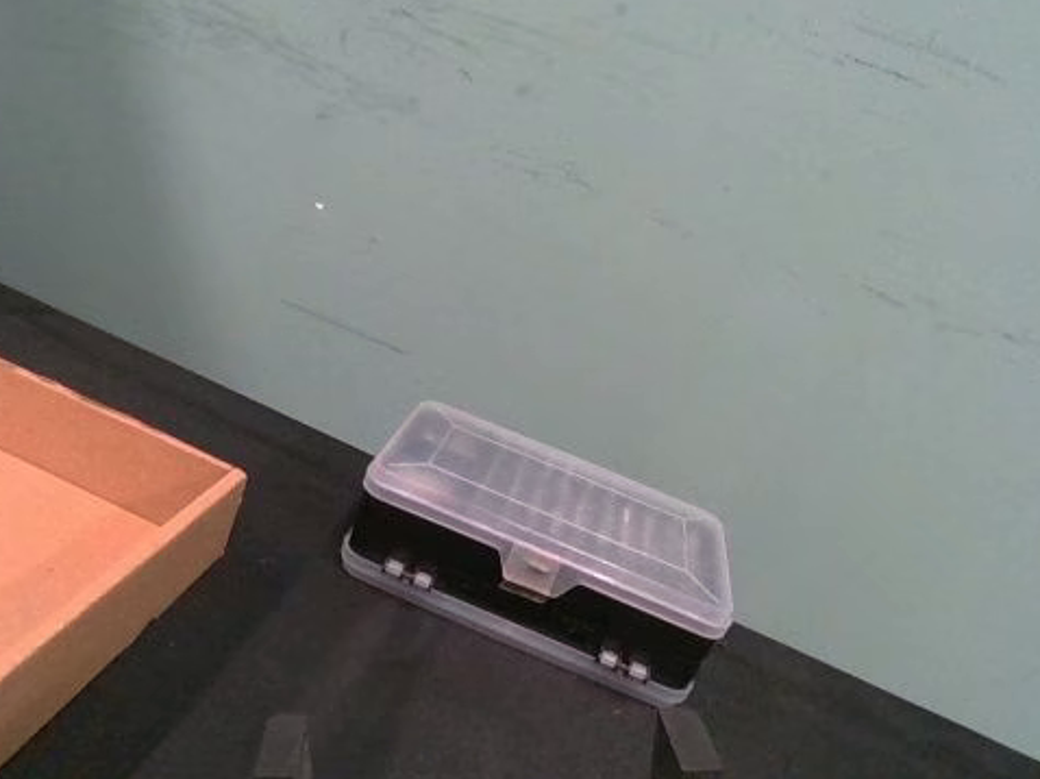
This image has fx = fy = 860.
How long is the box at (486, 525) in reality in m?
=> Around 0.152m, longest side.
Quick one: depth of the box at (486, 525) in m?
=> About 0.337m from the camera.
